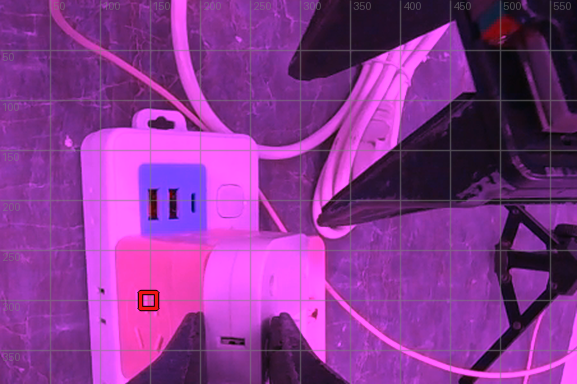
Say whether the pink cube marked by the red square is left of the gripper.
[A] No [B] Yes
B
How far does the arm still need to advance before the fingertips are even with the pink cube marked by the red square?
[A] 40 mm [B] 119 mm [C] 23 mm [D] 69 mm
A
